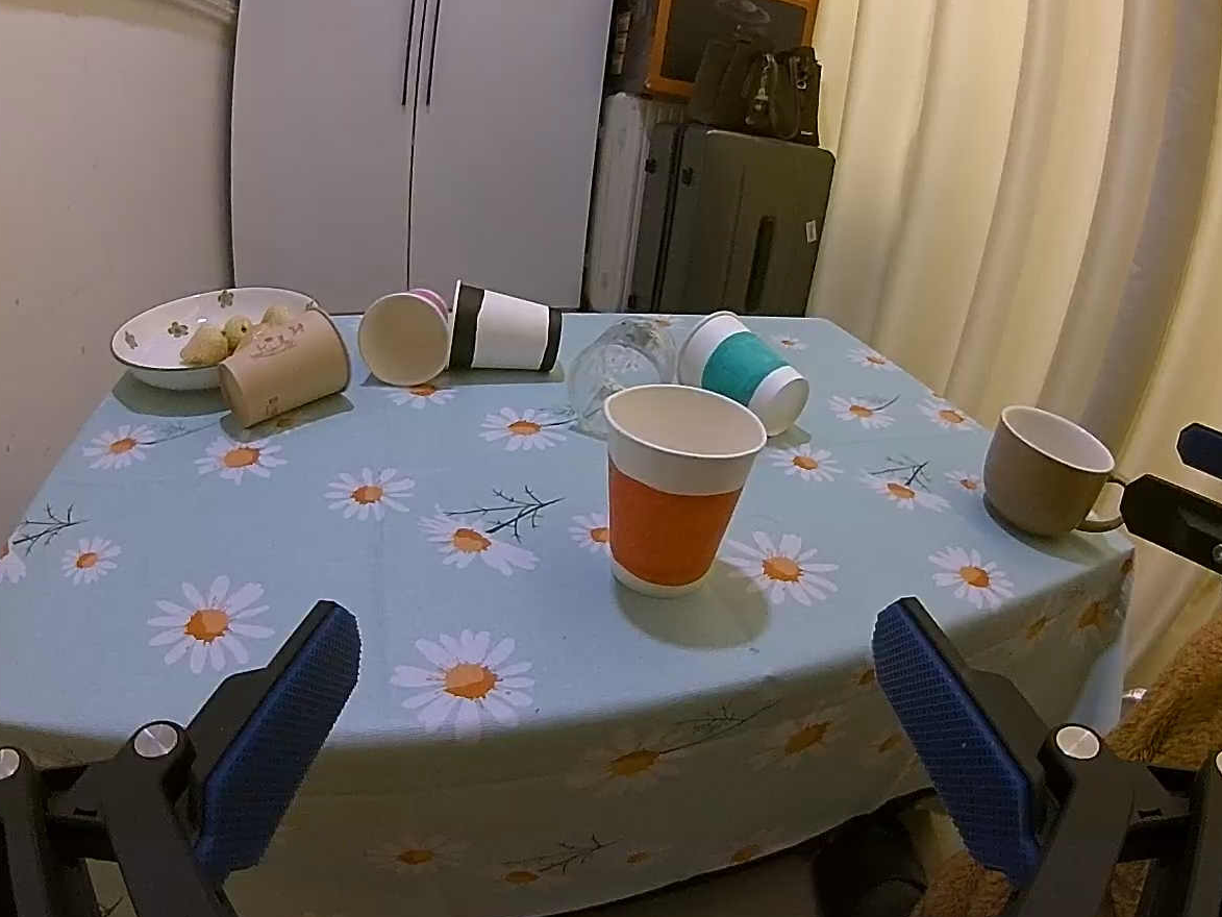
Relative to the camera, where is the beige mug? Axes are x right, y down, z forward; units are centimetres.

[29.2, 2.8, 37.2]

